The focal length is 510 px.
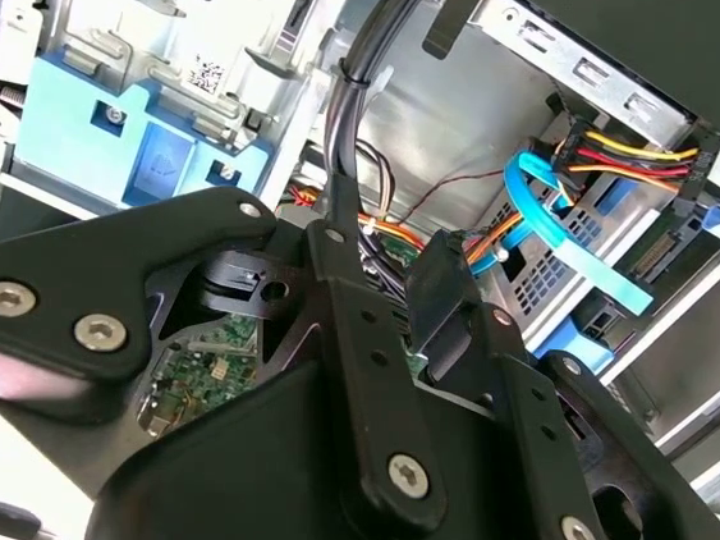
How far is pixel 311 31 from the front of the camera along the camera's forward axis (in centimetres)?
16.4

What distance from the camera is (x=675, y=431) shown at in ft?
0.807

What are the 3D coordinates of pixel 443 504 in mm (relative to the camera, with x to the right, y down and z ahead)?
(10, 29, 64)

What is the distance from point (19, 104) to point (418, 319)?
0.154m

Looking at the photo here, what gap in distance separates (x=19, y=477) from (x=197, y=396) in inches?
15.69

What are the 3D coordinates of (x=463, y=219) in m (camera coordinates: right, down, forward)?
(0.076, -0.037, 0.373)

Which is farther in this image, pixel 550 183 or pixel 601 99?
pixel 550 183

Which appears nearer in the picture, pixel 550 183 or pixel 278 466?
pixel 278 466

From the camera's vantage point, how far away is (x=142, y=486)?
0.177 ft

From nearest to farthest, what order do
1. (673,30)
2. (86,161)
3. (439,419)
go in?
1. (439,419)
2. (673,30)
3. (86,161)

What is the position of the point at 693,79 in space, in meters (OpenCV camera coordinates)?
(0.105, -0.060, 0.159)

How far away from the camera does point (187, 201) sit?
0.338 ft

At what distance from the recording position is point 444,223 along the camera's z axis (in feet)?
1.233

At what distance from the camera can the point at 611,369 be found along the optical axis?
24.4cm

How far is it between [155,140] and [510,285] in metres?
0.201

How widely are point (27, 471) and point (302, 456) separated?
34 mm

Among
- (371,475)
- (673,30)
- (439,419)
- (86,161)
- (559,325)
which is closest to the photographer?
(371,475)

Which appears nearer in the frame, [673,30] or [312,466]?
[312,466]

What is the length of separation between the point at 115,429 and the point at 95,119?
0.140 metres

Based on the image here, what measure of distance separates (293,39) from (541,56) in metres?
0.080

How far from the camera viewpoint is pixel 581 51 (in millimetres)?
159

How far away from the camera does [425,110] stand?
0.335 metres

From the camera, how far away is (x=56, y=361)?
0.197 ft
